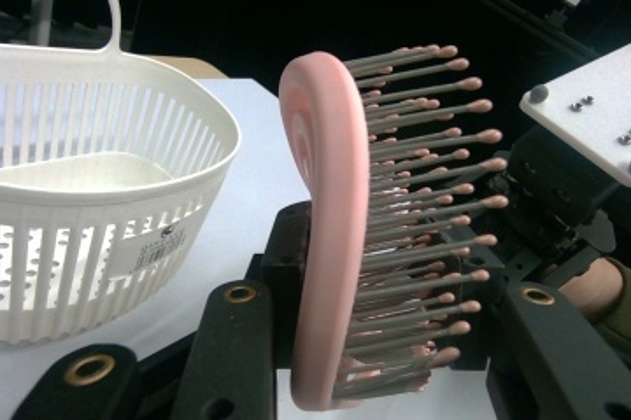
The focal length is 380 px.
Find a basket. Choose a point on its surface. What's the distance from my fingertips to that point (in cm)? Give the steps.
Where the fingertips would meet: at (363, 235), depth ≈ 11.4 cm
Basket: at (100, 139), depth ≈ 25.1 cm
Forward = object depth - fingertip depth = 25.1 - 11.4 = 13.7 cm
Right of the fingertips ≈ -16.3 cm
Down from the fingertips ≈ -5.5 cm
Total distance = √(forward² + right² + down²) = √(13.7² + (-16.3)² + (-5.5)²) = 22.0 cm
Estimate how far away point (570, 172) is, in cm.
15.1
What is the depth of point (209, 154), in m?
0.248
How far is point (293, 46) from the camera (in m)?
1.422
